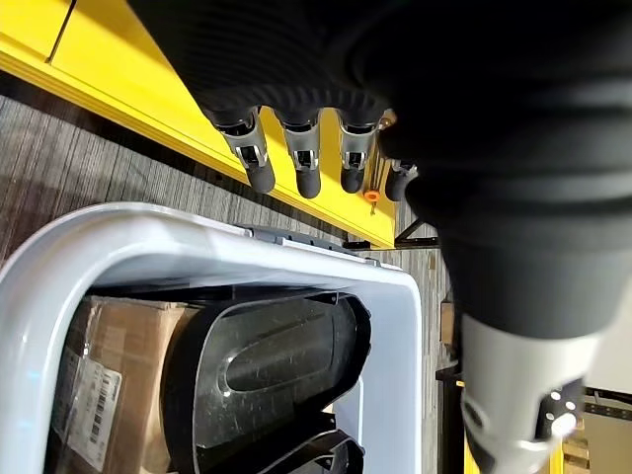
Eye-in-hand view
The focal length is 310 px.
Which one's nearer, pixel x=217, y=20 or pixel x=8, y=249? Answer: pixel x=217, y=20
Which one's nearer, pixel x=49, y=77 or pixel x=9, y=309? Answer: pixel x=9, y=309
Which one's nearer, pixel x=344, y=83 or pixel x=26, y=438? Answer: pixel x=344, y=83
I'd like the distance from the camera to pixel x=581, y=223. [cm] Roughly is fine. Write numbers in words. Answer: five centimetres
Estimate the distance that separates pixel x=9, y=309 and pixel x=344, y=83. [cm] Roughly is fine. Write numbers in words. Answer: thirteen centimetres
